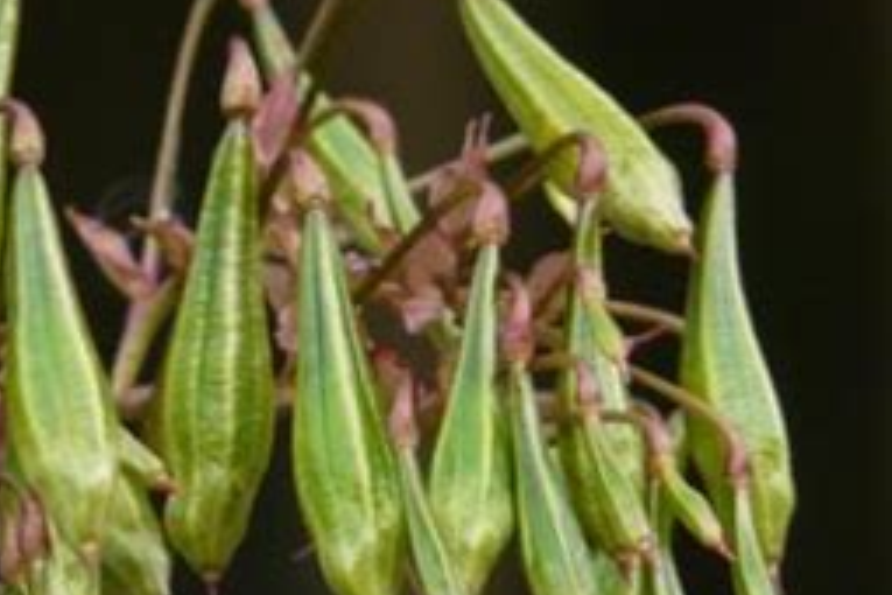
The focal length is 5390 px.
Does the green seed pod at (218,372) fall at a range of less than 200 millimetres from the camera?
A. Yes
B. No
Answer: B.
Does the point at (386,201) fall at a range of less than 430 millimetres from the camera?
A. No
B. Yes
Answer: B.
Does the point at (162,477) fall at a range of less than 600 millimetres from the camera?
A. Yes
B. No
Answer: A.
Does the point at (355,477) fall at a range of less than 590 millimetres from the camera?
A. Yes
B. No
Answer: A.
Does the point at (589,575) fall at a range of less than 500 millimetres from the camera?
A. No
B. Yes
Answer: B.
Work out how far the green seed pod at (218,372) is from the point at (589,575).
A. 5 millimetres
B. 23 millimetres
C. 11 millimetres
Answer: B.
